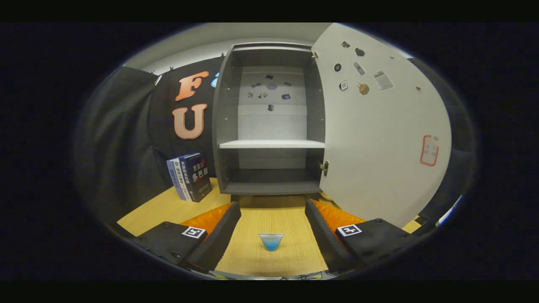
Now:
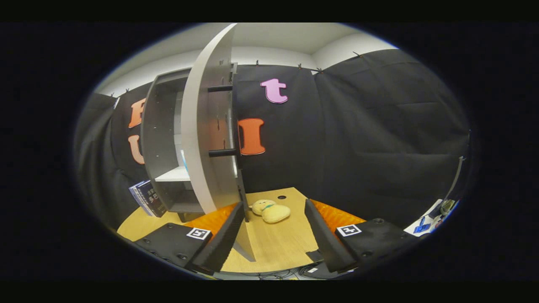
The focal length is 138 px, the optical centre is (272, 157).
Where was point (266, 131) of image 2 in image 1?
hidden
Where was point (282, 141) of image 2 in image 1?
hidden
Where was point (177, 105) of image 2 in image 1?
[243, 77]
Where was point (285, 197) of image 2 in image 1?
hidden
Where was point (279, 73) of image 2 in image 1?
hidden
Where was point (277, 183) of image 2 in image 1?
hidden
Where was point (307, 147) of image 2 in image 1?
hidden
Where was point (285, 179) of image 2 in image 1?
hidden
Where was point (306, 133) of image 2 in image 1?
hidden
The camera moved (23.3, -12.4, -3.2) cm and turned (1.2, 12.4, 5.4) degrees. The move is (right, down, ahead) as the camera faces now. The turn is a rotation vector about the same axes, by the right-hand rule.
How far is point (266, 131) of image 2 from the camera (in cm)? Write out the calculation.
In image 1: hidden, so can't triangulate
Estimated depth ~ 96.5 cm
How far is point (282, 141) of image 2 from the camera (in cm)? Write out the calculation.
In image 1: hidden, so can't triangulate
Estimated depth ~ 100.2 cm
